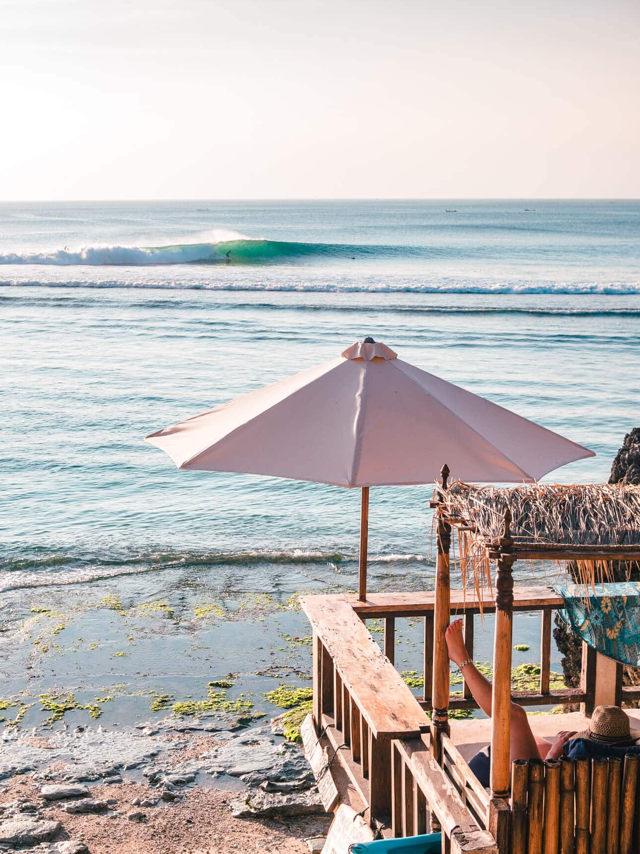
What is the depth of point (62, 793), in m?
5.85
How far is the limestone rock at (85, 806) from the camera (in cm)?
568.8
